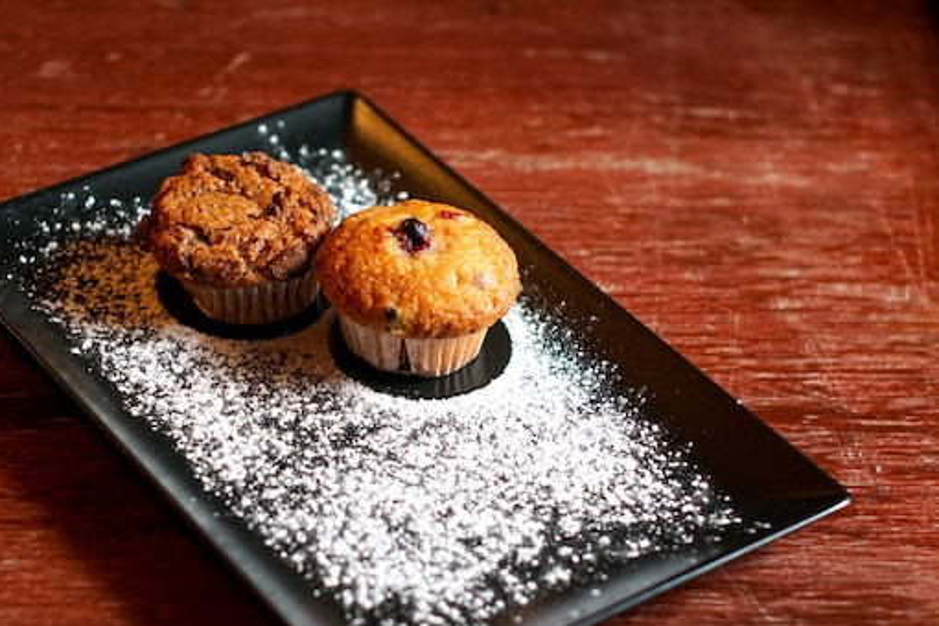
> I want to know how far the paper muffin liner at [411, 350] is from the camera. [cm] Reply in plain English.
It's roughly 77.1 cm from the lens.
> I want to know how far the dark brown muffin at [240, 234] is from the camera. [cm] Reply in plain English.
It's roughly 78.3 cm from the lens.
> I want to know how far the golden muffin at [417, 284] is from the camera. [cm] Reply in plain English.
It's roughly 75.8 cm from the lens.
